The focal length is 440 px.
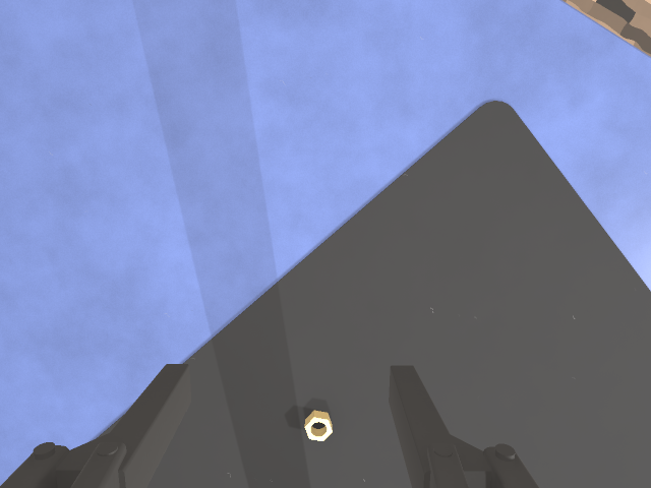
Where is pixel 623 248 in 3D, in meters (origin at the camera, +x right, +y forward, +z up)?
(0.226, 0.335, -0.003)

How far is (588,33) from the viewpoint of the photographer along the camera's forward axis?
1.002 ft

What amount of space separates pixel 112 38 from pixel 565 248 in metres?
0.357

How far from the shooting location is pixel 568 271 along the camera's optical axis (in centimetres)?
33.6

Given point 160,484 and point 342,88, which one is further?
point 160,484

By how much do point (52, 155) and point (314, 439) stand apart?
11.31 inches

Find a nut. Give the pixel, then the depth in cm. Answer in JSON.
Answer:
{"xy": [318, 432], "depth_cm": 35.2}

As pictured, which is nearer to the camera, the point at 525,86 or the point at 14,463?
the point at 525,86

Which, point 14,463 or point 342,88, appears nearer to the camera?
point 342,88

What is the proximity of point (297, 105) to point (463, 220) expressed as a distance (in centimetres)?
14.6

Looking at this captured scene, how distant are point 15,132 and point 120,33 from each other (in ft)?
0.335

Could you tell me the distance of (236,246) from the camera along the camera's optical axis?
328 mm

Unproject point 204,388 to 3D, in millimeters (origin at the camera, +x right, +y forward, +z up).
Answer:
(-95, 348, -114)

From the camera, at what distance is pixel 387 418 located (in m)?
0.356

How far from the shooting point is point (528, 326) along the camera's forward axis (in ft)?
1.129

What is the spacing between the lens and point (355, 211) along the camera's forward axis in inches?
12.81

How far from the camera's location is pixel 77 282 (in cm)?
33.1

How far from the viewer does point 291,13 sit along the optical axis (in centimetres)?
29.9
